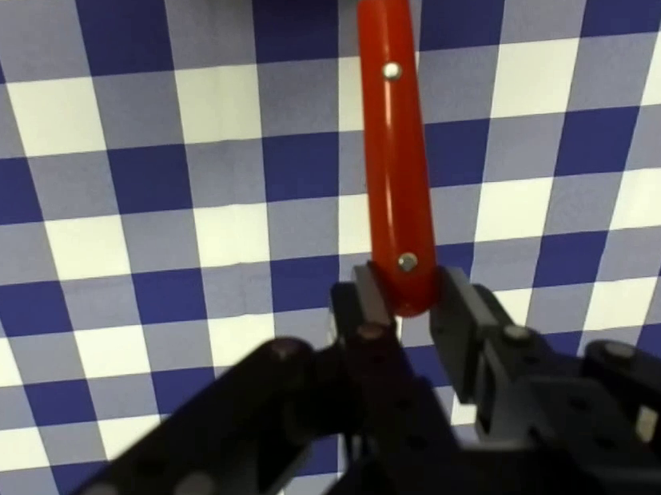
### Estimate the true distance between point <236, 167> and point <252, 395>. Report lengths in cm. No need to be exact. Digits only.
24

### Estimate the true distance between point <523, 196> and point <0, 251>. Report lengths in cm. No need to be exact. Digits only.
32

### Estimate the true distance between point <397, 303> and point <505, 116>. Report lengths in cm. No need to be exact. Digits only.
21

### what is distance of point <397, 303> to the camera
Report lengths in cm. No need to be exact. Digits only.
16

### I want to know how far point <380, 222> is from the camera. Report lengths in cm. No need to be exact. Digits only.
17

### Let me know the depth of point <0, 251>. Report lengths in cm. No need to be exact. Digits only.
34

